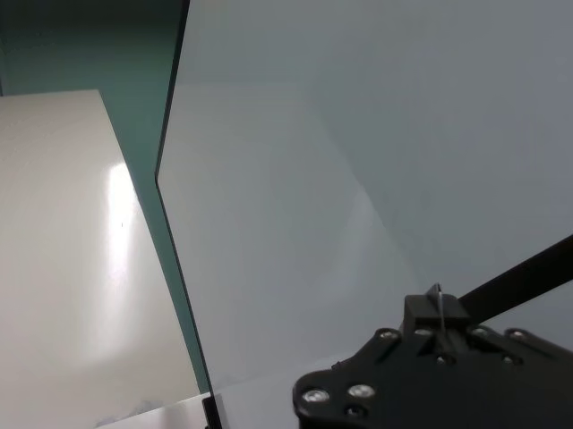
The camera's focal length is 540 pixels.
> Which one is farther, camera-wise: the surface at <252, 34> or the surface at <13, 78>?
The surface at <13, 78>
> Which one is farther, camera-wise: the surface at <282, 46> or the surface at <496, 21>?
The surface at <282, 46>
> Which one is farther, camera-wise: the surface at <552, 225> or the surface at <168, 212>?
The surface at <168, 212>
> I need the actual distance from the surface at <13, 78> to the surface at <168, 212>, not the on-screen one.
115.1 centimeters
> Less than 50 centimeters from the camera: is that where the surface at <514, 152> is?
Yes
